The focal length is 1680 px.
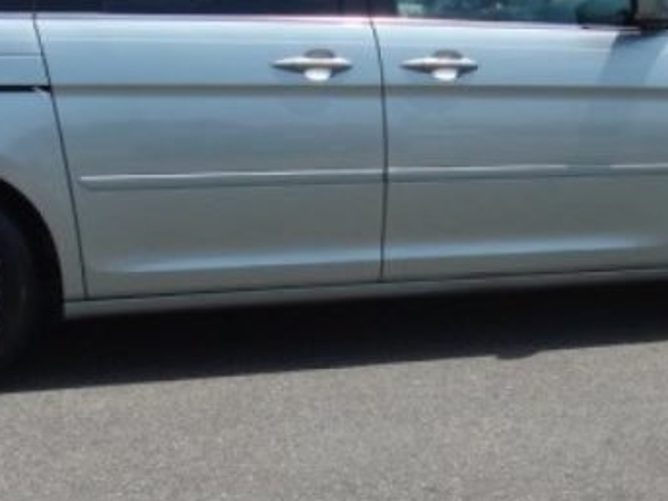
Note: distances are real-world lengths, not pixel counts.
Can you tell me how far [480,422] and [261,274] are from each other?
1.02m

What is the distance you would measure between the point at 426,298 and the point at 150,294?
159 centimetres

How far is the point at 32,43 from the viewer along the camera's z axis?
5734 mm

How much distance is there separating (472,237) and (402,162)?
0.41m

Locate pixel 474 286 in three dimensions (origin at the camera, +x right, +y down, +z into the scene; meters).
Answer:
(0.53, 0.13, 6.32)

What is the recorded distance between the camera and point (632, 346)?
21.3 ft

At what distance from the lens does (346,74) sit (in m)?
6.00

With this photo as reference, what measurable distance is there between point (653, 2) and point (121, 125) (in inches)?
79.8

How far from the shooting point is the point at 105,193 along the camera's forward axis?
229 inches

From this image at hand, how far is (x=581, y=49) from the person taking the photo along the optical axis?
6.30m

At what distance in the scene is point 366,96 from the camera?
6021 mm

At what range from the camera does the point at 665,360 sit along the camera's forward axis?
20.6 feet

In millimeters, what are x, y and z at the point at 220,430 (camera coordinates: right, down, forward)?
(-371, 586, 5486)

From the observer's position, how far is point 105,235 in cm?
586

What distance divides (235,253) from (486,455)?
130cm

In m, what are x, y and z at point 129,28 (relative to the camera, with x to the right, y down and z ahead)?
(-0.72, -0.78, 5.84)

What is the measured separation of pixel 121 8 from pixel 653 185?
6.93 ft

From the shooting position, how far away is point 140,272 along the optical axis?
233 inches
